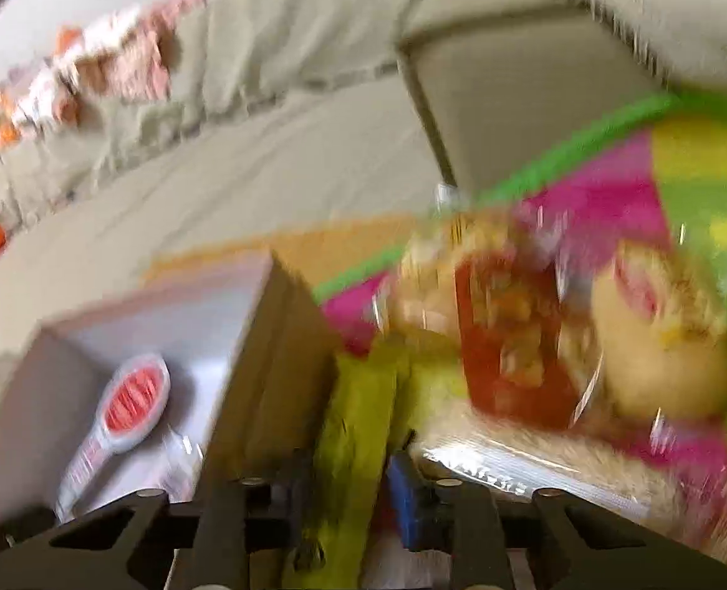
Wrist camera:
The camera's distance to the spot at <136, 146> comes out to 106.3cm.
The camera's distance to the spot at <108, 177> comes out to 111.2cm.
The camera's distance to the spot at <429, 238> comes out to 21.7cm.
